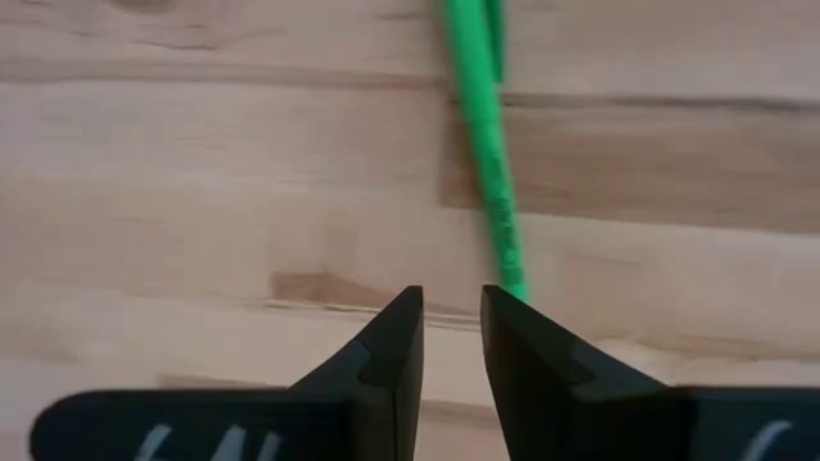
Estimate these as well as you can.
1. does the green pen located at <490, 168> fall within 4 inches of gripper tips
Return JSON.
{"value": true}
